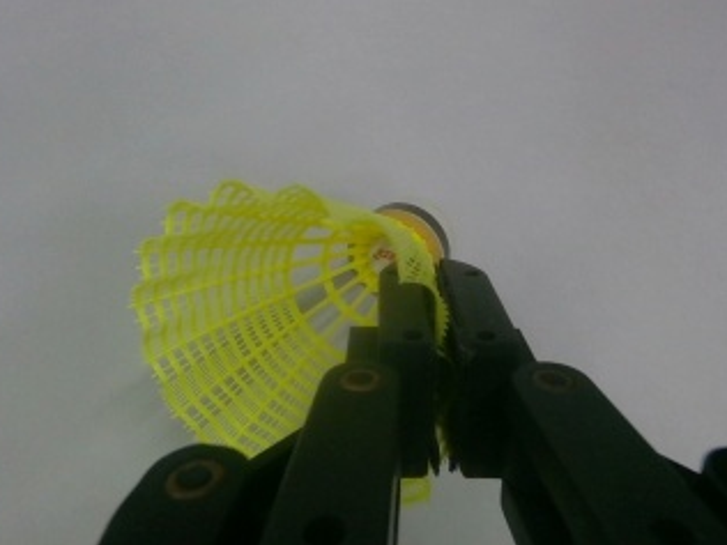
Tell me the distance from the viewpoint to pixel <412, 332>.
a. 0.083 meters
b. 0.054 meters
a.
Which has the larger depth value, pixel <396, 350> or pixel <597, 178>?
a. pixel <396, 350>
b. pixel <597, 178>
b.
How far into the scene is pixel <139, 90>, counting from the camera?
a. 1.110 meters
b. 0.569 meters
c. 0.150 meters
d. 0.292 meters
c.
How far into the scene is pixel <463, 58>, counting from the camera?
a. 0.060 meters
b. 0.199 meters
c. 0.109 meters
b.
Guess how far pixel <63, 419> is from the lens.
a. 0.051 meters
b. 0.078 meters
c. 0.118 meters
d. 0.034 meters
c.
